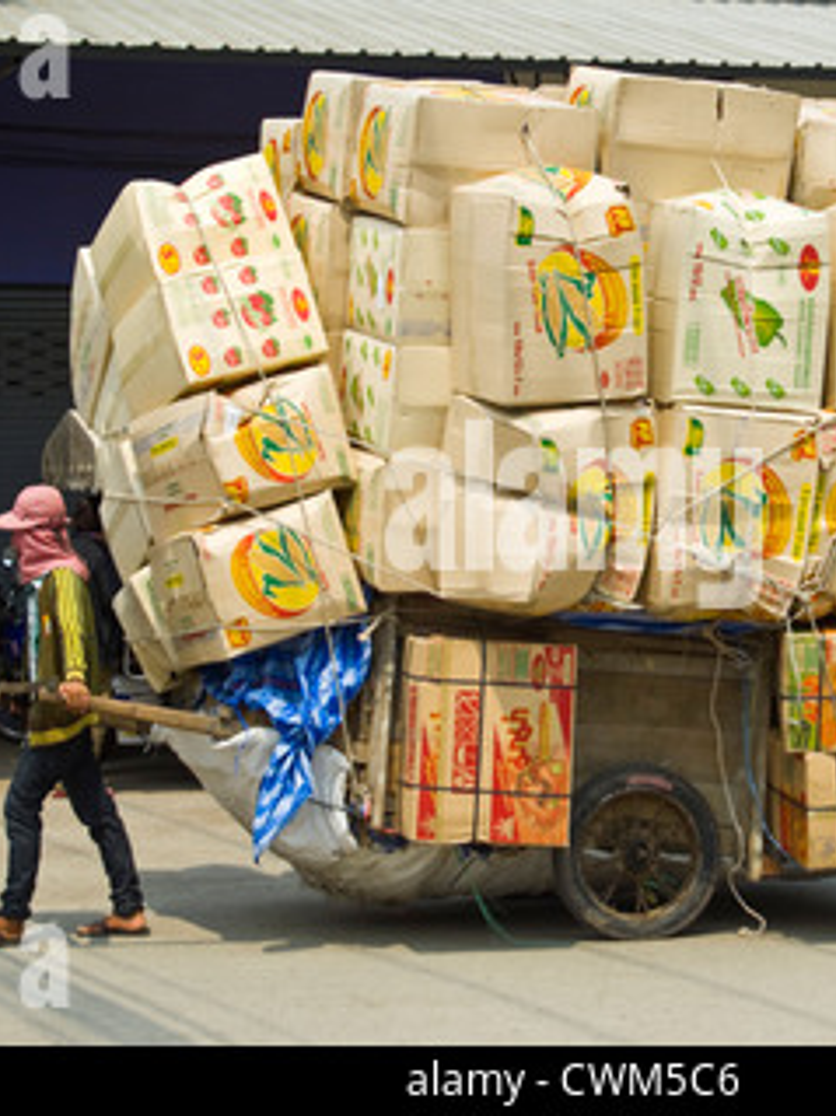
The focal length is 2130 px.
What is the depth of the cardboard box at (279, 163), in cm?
862.5
